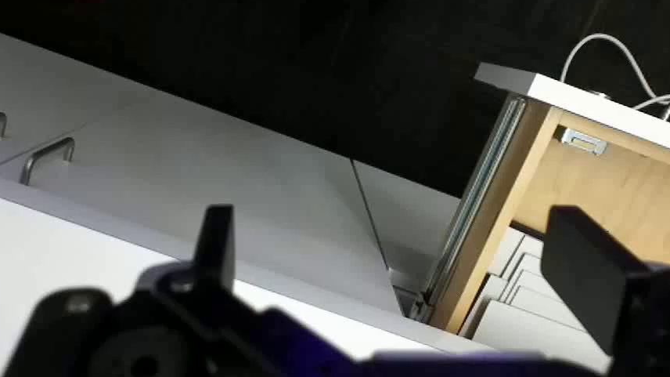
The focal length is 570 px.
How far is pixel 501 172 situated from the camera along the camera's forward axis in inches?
21.83

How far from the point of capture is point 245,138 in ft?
3.432

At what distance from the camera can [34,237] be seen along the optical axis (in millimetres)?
441

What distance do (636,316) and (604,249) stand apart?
0.126 feet

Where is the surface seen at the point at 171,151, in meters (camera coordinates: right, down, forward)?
(-0.231, -0.052, 0.787)

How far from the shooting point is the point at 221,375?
0.313 ft

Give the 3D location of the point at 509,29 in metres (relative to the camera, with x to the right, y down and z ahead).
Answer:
(0.362, -0.333, 1.227)

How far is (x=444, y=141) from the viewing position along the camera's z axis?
1284 mm

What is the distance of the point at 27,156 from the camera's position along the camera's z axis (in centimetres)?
56.7

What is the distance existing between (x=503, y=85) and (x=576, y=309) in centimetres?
41.3

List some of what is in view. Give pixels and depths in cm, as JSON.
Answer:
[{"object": "shallow white-fronted light-wood drawer", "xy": [650, 192], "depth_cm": 61.9}]

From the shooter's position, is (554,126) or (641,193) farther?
(641,193)

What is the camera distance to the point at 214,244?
0.132 meters

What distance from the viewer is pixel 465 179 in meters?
1.307

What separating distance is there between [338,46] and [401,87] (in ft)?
0.534

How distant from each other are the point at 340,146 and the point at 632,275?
1.152m

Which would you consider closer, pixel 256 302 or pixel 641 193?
pixel 256 302

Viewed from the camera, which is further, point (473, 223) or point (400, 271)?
point (400, 271)
